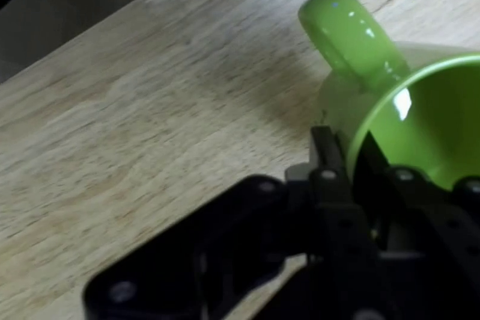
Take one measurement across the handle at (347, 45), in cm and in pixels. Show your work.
Real size ≈ 2.4 cm
Opposite edges: (327, 61), (377, 22)
Apparent size = sqrt((377 - 327)^2 + (61 - 22)^2) = 63 px
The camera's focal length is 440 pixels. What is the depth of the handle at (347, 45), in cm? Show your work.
Depth = focal length * real size / apparent size = 440 * 2.4 / 63 = 16.8 cm
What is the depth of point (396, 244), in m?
0.119
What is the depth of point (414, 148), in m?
0.240
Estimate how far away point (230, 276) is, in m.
0.109
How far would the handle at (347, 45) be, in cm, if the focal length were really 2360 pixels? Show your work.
Depth = focal length * real size / apparent size = 2360 * 2.4 / 63 = 89.9 cm
